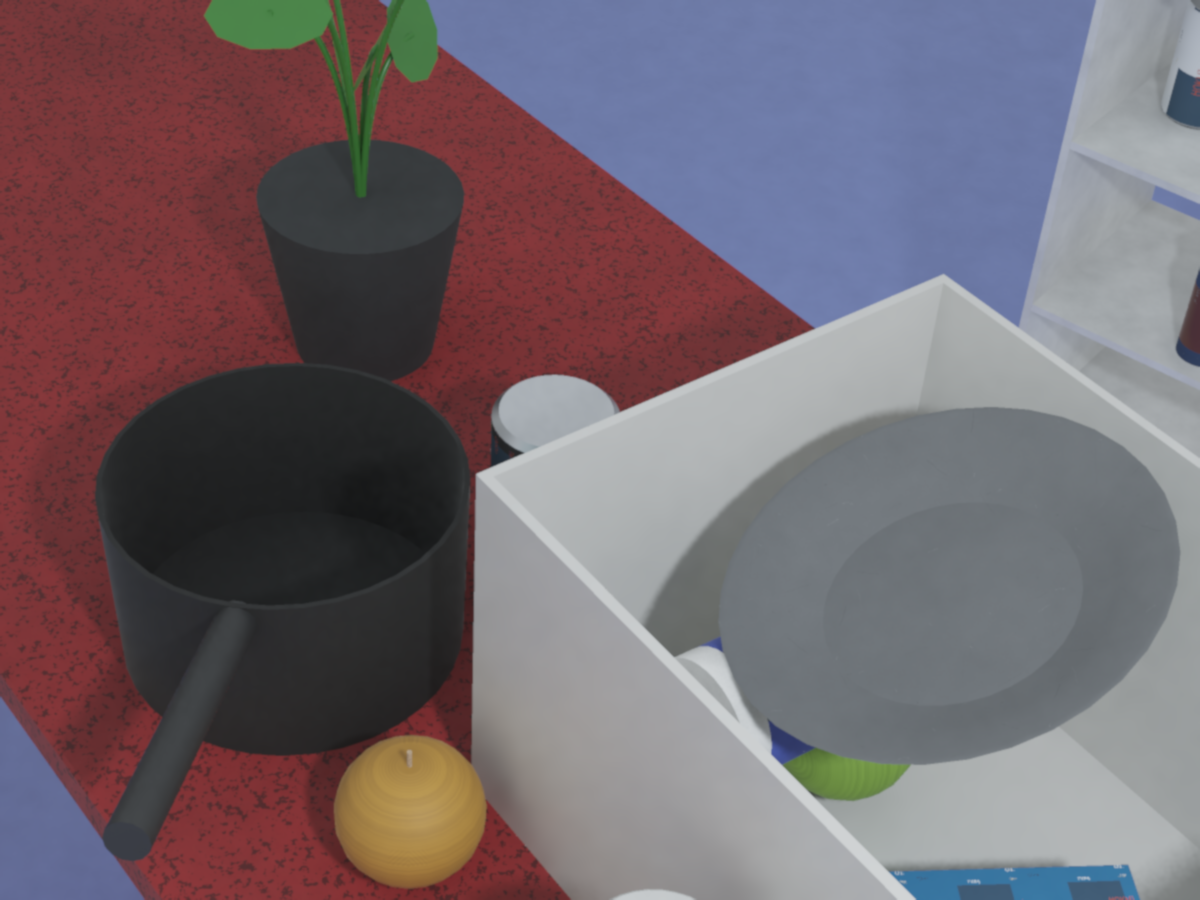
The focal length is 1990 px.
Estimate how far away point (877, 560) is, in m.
0.969
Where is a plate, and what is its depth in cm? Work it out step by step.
Location: (949, 586)
Endpoints: (732, 672), (1166, 499)
Apparent size = sqrt((1166 - 732)^2 + (672 - 499)^2) = 467 px
Actual size: about 21.3 cm
Depth = focal length * actual size / apparent size = 1990 * 21.3 / 467 = 90.8 cm
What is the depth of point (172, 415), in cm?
113.0
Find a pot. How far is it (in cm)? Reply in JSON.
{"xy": [280, 531], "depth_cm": 120.4}
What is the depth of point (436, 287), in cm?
129.1
